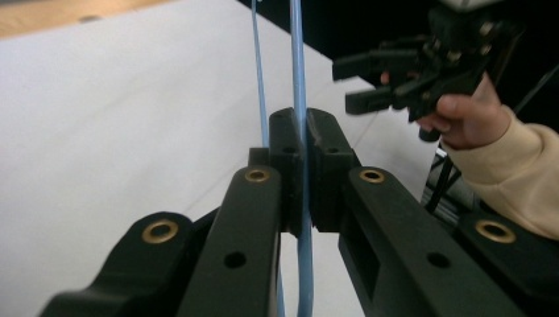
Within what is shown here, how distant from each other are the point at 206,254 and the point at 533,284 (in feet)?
0.183

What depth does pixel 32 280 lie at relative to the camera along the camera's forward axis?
0.197 metres

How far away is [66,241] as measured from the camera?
218 millimetres

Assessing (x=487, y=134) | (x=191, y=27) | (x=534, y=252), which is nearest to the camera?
(x=534, y=252)

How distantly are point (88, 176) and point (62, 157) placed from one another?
3.1cm

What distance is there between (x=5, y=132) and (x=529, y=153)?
1.673 ft

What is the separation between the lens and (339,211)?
0.087 meters

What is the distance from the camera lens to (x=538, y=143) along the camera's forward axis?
294 millimetres

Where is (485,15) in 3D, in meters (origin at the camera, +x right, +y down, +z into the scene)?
(0.169, -0.117, 0.232)

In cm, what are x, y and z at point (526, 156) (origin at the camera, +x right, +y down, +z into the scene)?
(25.9, -0.2, 29.8)

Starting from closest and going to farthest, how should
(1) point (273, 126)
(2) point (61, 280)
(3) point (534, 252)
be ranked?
(3) point (534, 252), (1) point (273, 126), (2) point (61, 280)

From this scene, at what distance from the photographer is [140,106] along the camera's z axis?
32.3cm

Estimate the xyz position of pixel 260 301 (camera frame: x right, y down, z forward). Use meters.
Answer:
(-0.003, 0.022, 0.044)

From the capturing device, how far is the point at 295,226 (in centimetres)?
9.1

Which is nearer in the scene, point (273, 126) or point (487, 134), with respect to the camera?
point (273, 126)

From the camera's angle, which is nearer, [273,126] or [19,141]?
[273,126]

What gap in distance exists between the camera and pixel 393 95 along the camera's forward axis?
25.9cm

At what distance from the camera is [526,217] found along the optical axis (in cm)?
31.5

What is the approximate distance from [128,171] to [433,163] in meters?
0.402

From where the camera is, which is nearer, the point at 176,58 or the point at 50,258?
the point at 50,258

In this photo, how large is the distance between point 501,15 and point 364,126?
213 mm

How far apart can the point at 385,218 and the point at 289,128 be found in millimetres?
52

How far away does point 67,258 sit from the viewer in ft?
0.693
